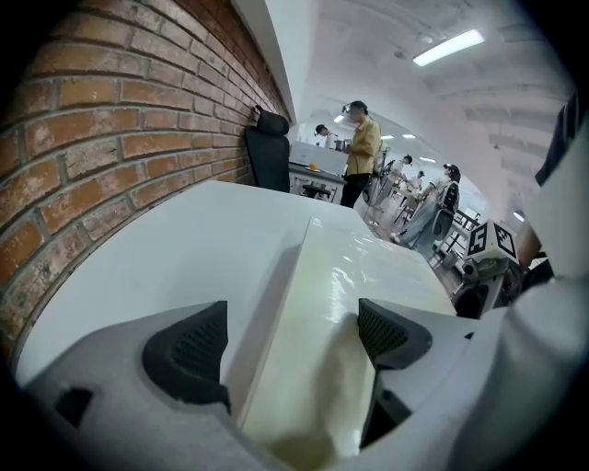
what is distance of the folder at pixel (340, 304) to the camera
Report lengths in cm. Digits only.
9.6
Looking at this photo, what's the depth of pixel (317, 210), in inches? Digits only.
17.3
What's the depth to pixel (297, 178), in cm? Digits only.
124.3
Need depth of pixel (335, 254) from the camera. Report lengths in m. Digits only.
0.132
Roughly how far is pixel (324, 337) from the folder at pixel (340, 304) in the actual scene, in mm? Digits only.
30
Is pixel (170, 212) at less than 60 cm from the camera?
yep
